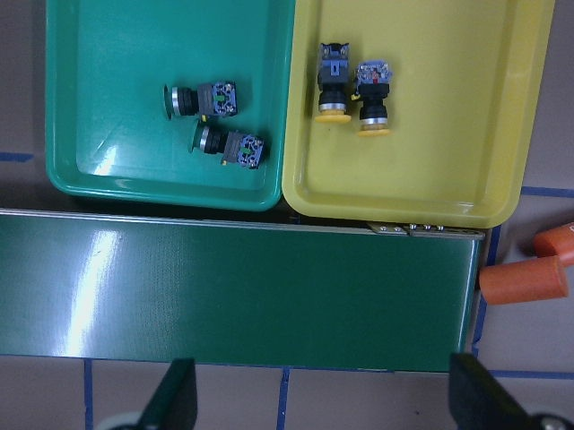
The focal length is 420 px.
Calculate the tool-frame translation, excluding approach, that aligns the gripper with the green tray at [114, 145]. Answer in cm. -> left 20.5 cm / up 10.0 cm
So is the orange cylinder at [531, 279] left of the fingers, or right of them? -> right
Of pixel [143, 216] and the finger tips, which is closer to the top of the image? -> pixel [143, 216]
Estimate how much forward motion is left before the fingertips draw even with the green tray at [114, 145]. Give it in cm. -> 31.1 cm
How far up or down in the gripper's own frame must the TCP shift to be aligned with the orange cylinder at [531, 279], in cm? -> down 4.6 cm
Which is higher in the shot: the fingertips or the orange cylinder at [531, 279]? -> the orange cylinder at [531, 279]
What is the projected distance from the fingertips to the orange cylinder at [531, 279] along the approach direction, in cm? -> 29.4 cm
